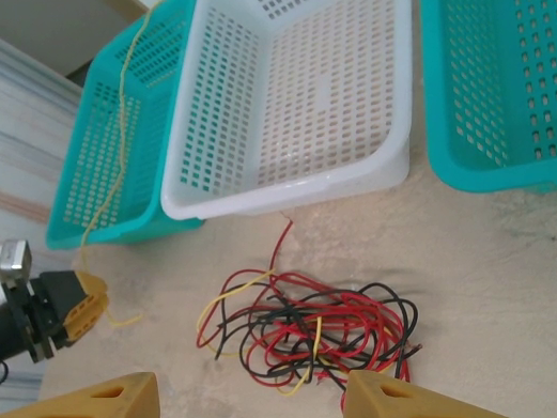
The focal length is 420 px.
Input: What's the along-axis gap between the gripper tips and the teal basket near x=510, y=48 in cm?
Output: 32.4
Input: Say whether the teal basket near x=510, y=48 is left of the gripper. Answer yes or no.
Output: no
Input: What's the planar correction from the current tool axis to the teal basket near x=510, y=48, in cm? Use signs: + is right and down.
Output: 21.7, -5.7
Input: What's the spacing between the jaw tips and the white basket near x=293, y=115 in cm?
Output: 44.6
